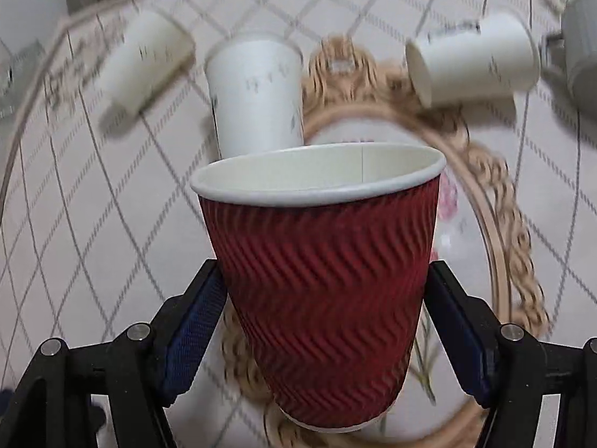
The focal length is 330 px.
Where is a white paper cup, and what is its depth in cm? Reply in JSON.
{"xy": [253, 74], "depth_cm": 19.4}
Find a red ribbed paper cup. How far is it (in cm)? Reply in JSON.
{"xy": [322, 236], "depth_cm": 7.4}
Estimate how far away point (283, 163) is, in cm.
15.3
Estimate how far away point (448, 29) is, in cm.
20.9
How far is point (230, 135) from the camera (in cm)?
19.1
